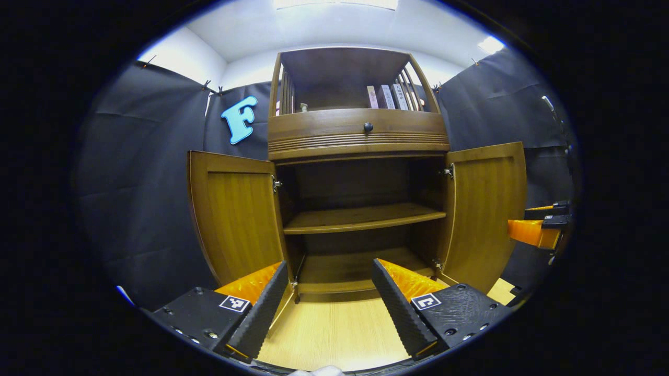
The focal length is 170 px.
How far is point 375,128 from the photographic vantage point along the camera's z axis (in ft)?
1.36

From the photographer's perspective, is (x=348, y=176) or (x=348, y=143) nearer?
(x=348, y=143)

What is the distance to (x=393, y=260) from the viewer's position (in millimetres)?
665

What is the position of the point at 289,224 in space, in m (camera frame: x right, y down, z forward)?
(-0.135, 0.123, 0.510)

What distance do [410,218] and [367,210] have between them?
20.6 cm

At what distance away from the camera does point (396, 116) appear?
41.2cm

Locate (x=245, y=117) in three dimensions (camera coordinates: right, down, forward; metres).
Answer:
(-0.511, -0.494, 0.814)

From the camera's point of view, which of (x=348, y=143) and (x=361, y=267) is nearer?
(x=348, y=143)

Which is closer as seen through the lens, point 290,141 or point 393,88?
point 290,141

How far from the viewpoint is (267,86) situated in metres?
0.82

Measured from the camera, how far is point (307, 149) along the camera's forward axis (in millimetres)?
418

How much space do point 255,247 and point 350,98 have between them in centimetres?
84.6

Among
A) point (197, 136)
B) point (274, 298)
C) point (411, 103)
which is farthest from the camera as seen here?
point (197, 136)

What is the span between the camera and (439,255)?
0.48m

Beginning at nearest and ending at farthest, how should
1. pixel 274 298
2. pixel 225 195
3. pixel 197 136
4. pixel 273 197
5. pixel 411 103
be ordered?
1. pixel 274 298
2. pixel 225 195
3. pixel 273 197
4. pixel 411 103
5. pixel 197 136

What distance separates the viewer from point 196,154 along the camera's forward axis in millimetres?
166

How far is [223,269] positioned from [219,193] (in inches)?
5.36

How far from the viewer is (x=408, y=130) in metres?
0.41

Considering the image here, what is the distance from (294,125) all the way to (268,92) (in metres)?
0.71

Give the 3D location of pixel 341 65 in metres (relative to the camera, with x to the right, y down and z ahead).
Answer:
(0.043, -0.624, 0.536)

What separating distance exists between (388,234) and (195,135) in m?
1.23

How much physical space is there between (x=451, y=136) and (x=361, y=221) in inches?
43.38

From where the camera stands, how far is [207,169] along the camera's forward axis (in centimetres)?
18.9
